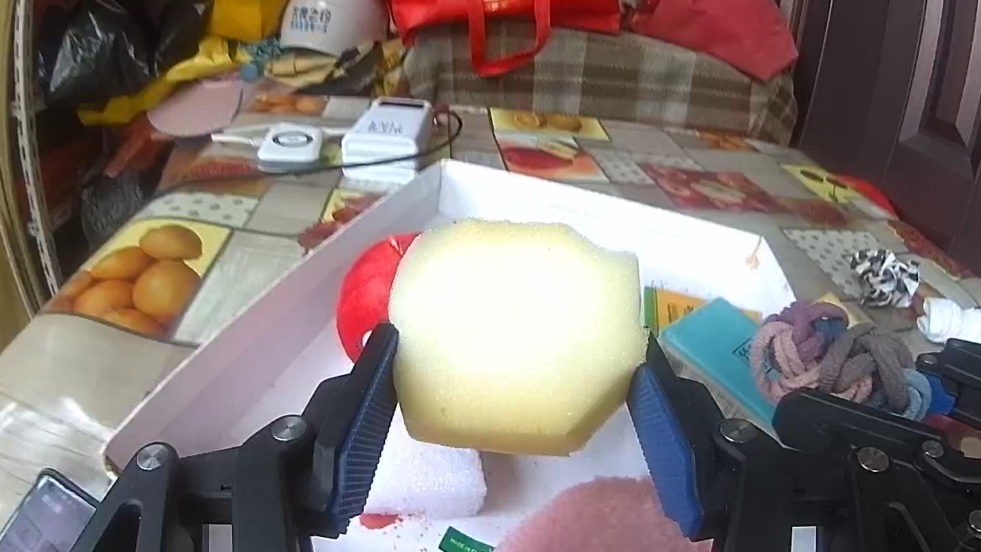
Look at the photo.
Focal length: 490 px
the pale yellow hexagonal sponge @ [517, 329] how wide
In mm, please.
58
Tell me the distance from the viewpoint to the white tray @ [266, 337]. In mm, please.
188
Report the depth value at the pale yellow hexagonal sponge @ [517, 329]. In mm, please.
106
